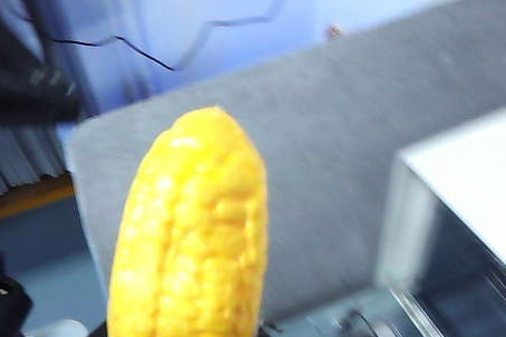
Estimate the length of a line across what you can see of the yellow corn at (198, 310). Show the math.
True size ≈ 3.1 cm
Edge pixels: (108, 300), (258, 317)
Size in pixels = √((258 - 108)² + (317 - 300)²) = 151 px
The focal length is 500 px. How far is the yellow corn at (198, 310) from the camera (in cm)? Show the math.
Distance from the camera = focal length × true size / size in pixels = 500 × 3.1 / 151 = 10.3 cm
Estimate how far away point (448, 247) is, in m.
0.409
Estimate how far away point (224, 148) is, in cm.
10.1
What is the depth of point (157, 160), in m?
0.103
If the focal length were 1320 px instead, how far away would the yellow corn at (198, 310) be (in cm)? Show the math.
Distance from the camera = focal length × true size / size in pixels = 1320 × 3.1 / 151 = 27.1 cm
